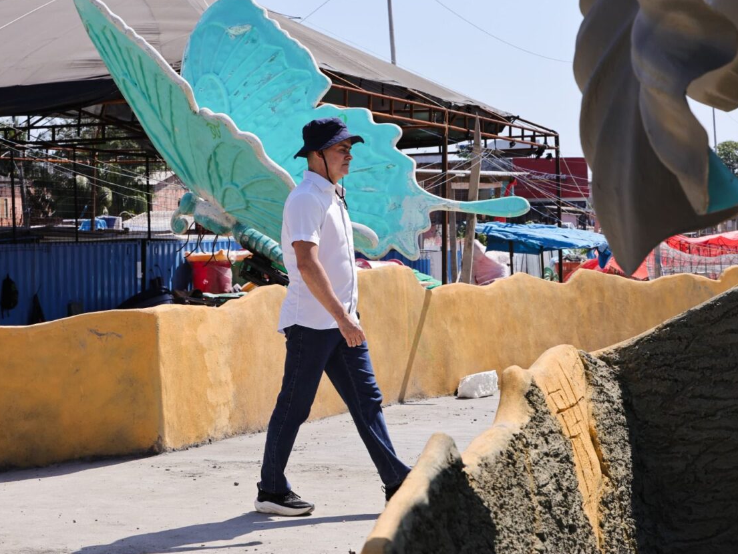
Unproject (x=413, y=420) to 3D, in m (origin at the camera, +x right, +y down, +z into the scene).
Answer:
(0.36, 1.16, 8.56)

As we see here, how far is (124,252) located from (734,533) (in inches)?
616

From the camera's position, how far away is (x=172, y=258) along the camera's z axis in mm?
20246

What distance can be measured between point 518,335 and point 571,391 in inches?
301

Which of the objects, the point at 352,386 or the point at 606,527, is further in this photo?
the point at 352,386

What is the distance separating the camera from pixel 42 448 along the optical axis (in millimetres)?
6838

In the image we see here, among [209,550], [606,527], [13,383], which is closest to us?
[606,527]

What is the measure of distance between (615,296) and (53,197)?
17011 millimetres

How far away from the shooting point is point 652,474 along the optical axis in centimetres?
429

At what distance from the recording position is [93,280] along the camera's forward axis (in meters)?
18.0

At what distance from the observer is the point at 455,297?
1047 cm

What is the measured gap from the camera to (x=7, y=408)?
6.83 metres

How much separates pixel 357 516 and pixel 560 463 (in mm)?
2006

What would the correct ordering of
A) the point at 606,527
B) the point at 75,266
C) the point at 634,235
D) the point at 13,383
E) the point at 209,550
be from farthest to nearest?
the point at 75,266 → the point at 13,383 → the point at 209,550 → the point at 606,527 → the point at 634,235

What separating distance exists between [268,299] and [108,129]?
1980cm

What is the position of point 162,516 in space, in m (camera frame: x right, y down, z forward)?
(-1.04, 1.20, 5.31)

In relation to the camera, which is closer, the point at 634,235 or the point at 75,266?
the point at 634,235

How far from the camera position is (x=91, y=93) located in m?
14.6

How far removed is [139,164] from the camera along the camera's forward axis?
26613 mm

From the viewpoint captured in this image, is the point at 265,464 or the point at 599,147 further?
the point at 265,464

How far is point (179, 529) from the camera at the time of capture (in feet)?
16.6

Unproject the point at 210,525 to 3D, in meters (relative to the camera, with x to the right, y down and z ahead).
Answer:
(-0.77, 1.20, 5.09)

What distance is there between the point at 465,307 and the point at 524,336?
45.0 inches
